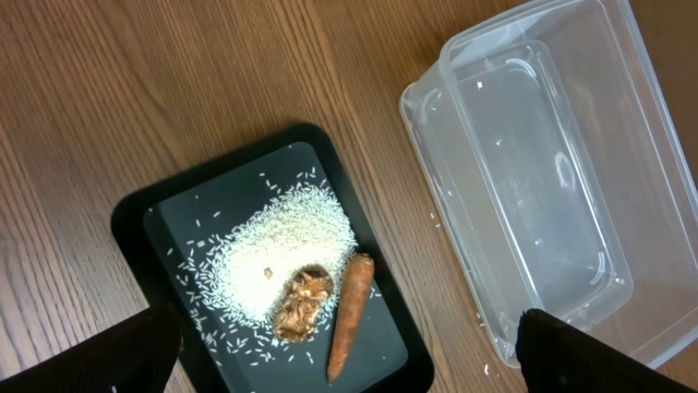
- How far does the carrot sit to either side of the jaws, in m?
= right by 0.009
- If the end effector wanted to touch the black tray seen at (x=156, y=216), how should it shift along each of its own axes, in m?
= left by 0.170, down by 0.079 and forward by 0.199
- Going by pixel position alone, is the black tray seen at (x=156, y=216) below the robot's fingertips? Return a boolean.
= False
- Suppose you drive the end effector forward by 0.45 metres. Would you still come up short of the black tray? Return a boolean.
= False
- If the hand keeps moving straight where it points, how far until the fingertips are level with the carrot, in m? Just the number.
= 0.193
